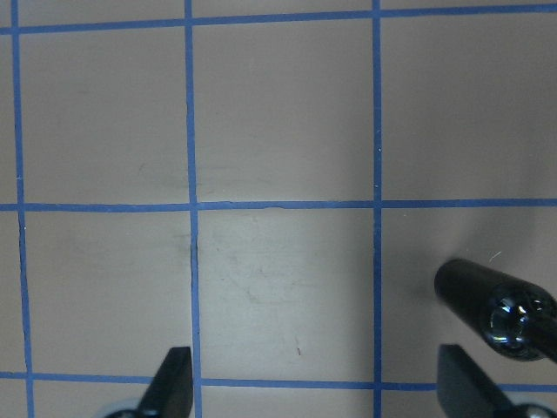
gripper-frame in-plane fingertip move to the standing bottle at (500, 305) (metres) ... right: 0.183 / down: 0.048
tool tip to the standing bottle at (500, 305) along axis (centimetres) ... 19.3
